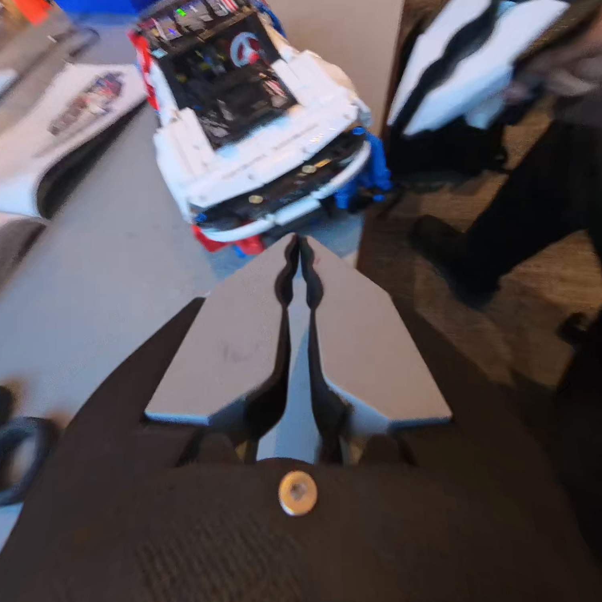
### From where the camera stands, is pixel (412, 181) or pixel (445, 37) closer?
Pixel (445, 37)

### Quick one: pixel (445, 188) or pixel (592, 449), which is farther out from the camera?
Pixel (445, 188)

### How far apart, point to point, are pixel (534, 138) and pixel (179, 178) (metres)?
1.229 m

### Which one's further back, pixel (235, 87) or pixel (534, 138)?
Pixel (534, 138)

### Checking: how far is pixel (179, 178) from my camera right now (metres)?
0.178 m

